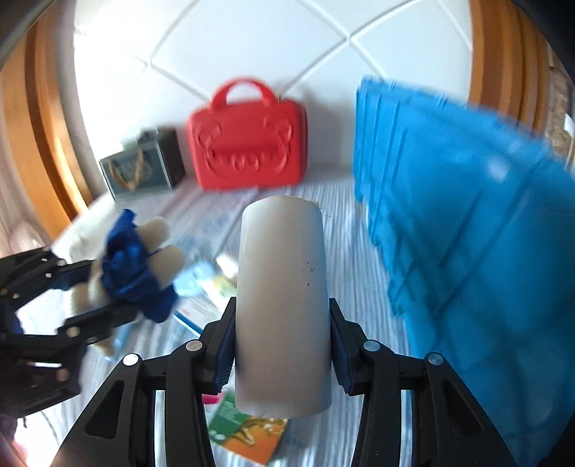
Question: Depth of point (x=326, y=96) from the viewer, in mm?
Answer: 546 millimeters.

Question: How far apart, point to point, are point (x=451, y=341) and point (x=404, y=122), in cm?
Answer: 21.8 centimeters.

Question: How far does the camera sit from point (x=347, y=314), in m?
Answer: 0.324 meters.

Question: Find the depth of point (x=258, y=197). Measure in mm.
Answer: 570 millimeters.

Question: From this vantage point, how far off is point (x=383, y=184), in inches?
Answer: 10.4 inches.

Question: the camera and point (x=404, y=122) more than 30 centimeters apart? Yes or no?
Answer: No.

